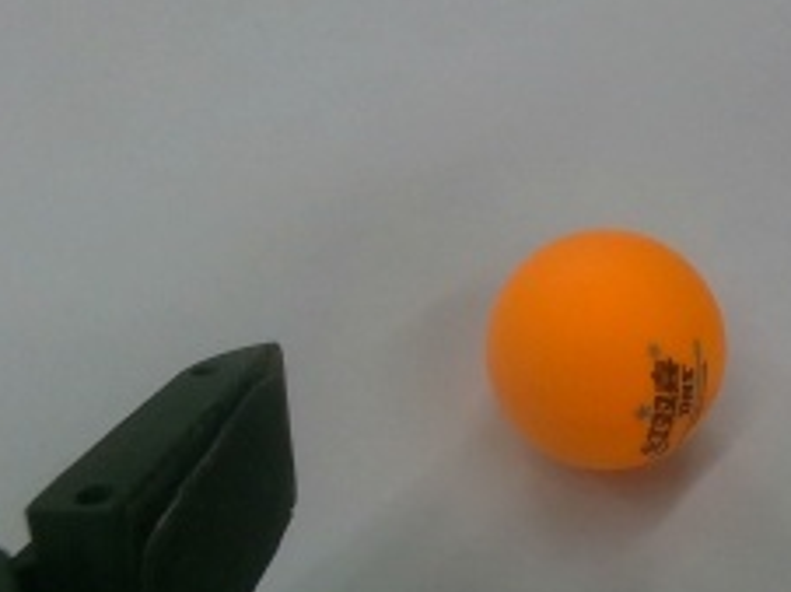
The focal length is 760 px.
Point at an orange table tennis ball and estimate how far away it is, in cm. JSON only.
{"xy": [607, 348], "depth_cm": 11.2}
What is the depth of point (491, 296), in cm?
16.1
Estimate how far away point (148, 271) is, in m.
0.158
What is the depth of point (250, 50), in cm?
20.1
